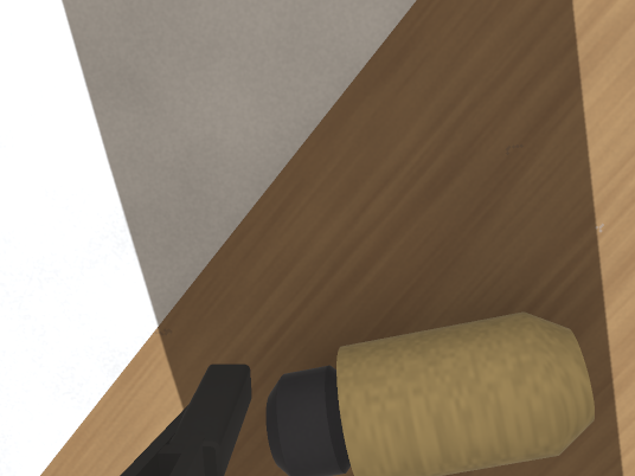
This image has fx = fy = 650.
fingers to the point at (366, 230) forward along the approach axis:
17 mm.
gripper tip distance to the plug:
10 mm.
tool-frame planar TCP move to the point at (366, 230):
18 mm to the left and 21 mm up.
